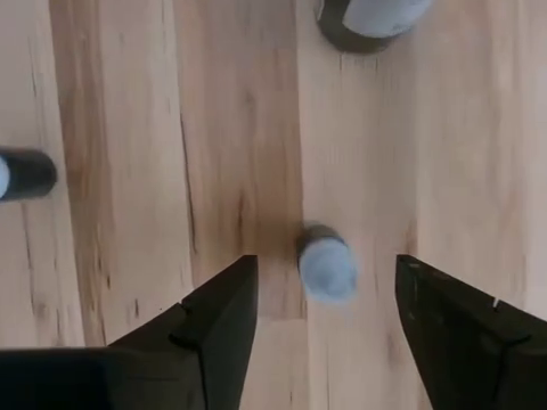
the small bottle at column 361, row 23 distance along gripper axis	1.0 in
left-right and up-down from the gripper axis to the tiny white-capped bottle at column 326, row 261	left 0.0 in, up 0.1 in
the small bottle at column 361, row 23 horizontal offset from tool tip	right 0.4 in
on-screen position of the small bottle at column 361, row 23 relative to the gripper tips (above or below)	above
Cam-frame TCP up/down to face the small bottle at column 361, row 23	up
